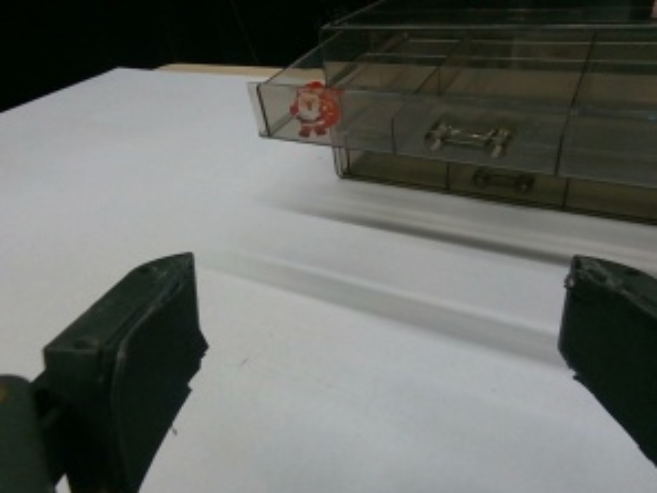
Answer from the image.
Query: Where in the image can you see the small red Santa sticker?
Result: (315, 107)
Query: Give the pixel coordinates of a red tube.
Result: I don't see any red tube in this image.
